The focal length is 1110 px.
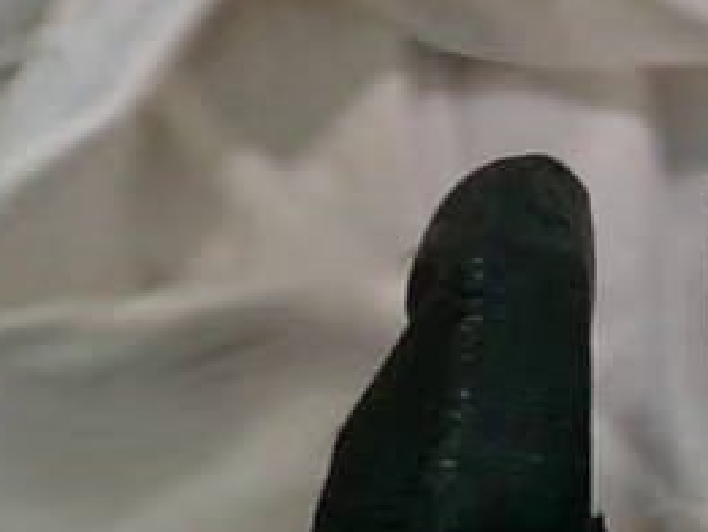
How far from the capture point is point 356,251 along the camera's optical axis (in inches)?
6.93

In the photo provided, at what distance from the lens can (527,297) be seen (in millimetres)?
75

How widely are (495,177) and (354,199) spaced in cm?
8.6

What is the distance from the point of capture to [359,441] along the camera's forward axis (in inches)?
2.72

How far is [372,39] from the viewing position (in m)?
0.177

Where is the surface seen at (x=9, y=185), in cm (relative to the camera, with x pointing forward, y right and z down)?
(15.9, -4.6, -1.1)

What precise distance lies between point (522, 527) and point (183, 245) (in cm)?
12.1

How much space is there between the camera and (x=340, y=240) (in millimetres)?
177

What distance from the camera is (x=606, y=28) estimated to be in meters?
0.168

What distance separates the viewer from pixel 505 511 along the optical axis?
0.201 ft

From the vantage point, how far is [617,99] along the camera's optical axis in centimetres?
17.7

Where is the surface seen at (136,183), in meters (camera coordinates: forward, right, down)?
(0.168, -0.031, -0.012)

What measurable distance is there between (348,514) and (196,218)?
116 mm

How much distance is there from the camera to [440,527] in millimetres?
61

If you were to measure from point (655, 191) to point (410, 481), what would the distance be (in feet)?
0.410

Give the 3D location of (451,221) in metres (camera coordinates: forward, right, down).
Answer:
(0.088, 0.008, -0.003)
